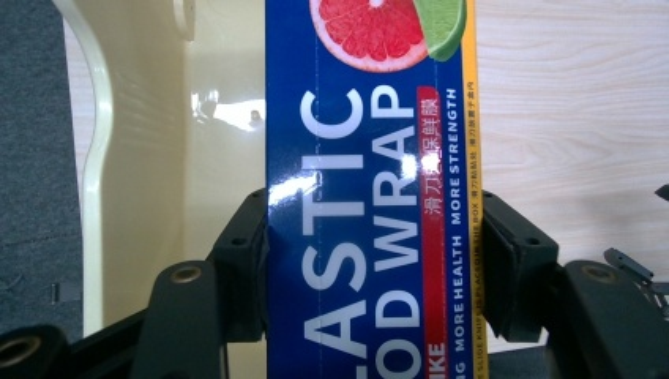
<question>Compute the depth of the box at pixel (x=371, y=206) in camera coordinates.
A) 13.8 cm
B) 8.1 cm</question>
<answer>B</answer>
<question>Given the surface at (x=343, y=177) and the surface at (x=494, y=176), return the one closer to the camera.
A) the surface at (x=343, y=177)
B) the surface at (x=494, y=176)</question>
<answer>A</answer>
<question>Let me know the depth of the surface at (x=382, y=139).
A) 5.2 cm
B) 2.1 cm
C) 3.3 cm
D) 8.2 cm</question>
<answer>D</answer>
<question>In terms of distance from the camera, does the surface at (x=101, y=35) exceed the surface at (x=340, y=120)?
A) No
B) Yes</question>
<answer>B</answer>
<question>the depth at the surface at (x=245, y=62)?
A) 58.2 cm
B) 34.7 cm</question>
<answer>B</answer>
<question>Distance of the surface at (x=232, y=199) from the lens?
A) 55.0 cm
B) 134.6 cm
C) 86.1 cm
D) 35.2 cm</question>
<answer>D</answer>
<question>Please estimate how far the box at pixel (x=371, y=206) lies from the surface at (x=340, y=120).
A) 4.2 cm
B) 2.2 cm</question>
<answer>B</answer>
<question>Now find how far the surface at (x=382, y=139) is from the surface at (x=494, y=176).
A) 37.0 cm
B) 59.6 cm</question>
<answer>A</answer>
